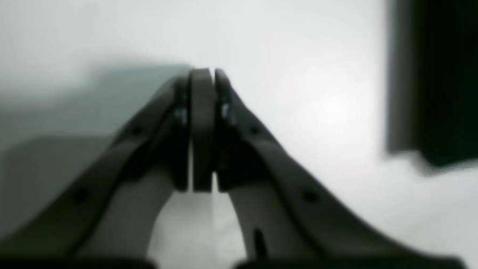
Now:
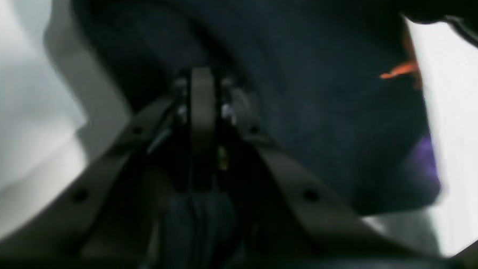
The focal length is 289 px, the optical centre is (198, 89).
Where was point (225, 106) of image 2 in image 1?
on the gripper
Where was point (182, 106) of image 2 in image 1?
on the gripper
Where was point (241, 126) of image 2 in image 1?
on the gripper
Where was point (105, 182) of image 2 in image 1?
on the gripper
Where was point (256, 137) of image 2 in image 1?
on the gripper
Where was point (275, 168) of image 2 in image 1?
on the gripper
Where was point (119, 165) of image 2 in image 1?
on the gripper
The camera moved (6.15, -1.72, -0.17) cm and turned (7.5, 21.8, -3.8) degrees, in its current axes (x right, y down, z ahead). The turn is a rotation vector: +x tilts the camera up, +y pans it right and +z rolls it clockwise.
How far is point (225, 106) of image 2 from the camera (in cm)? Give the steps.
In image 1: it moves with the camera, so can't triangulate
Estimated depth ≈ 9.7 cm
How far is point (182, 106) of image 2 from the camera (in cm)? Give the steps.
In image 1: it moves with the camera, so can't triangulate
Estimated depth ≈ 9.7 cm
